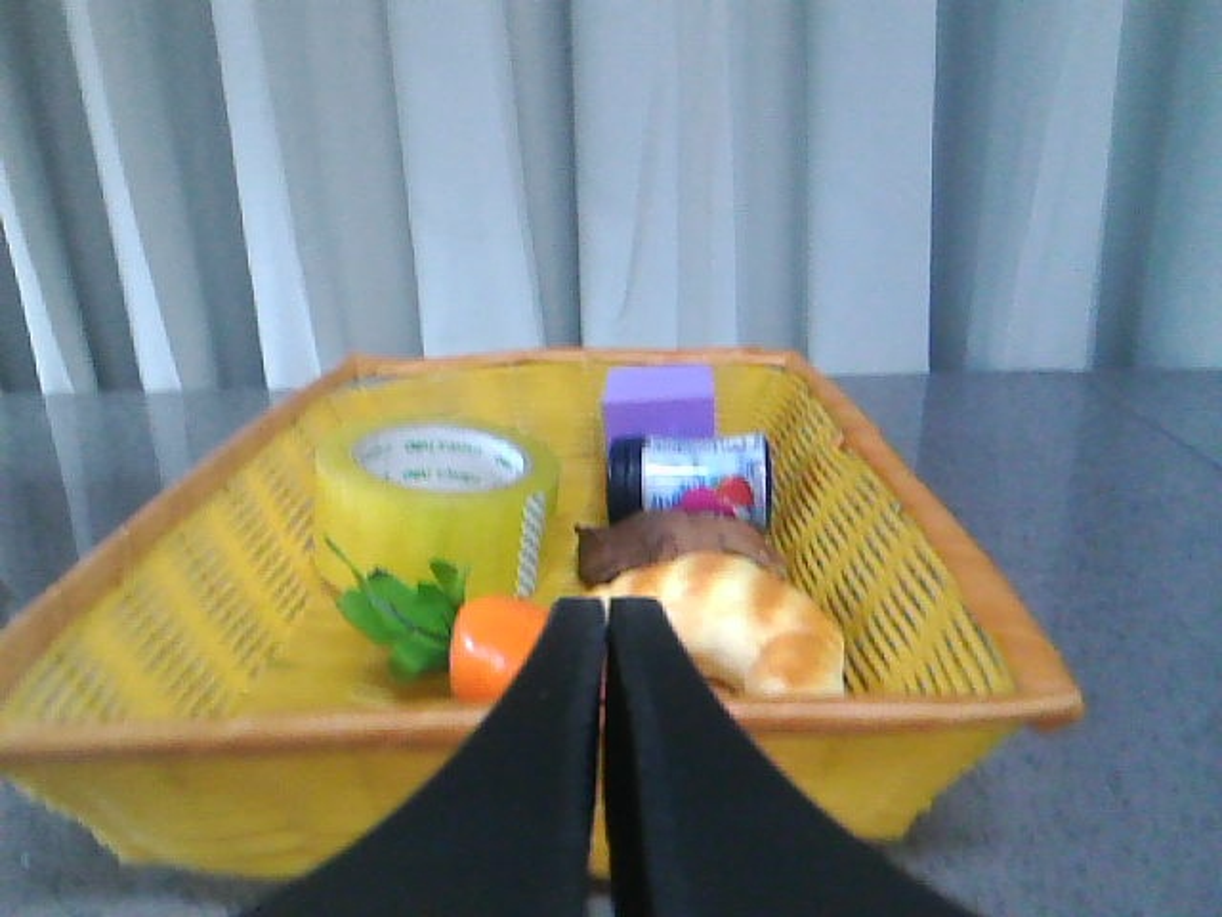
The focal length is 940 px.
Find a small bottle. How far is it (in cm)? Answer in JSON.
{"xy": [718, 476], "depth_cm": 44.3}
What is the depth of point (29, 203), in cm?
69.4
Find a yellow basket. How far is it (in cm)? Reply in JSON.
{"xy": [270, 759], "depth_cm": 21.3}
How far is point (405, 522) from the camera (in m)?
0.373
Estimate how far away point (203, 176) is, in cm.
70.7
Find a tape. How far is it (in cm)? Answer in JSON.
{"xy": [409, 491], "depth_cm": 38.0}
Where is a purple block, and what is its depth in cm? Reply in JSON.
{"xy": [646, 400], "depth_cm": 48.3}
